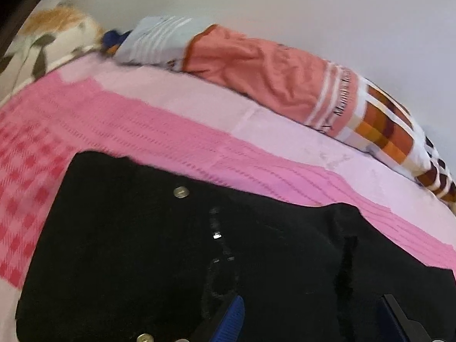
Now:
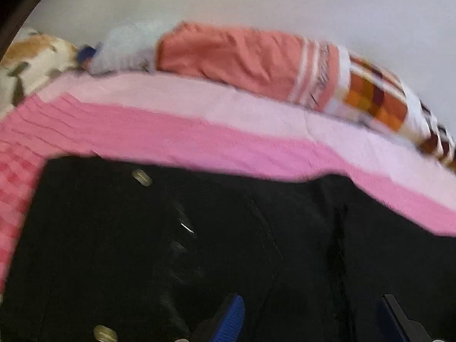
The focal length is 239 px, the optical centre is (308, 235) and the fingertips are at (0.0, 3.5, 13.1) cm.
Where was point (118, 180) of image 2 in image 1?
[146, 186]
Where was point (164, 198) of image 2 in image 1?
[190, 210]
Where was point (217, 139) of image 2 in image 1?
[240, 156]
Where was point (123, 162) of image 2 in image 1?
[153, 167]
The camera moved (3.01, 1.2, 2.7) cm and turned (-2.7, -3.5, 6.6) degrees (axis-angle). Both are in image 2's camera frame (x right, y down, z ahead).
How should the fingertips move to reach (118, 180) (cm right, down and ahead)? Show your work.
In image 1: (146, 186)
Lens distortion: too large to triangulate
Depth ≈ 12.9 cm
Right of the camera ≈ -13.8 cm
Down from the camera ≈ -4.0 cm
Offset = (right, down, depth) − fingertips = (-13.8, -4.0, 12.9) − (0.0, 3.5, 13.1) = (-13.8, -7.5, -0.2) cm
Between the fingers? no
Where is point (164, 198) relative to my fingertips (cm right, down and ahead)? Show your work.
In image 1: (190, 210)
Lens distortion: too large to triangulate
Depth ≈ 14.9 cm
Right of the camera ≈ -10.5 cm
Down from the camera ≈ -2.7 cm
Offset = (right, down, depth) − fingertips = (-10.5, -2.7, 14.9) − (0.0, 3.5, 13.1) = (-10.5, -6.2, 1.8) cm
Between the fingers? no
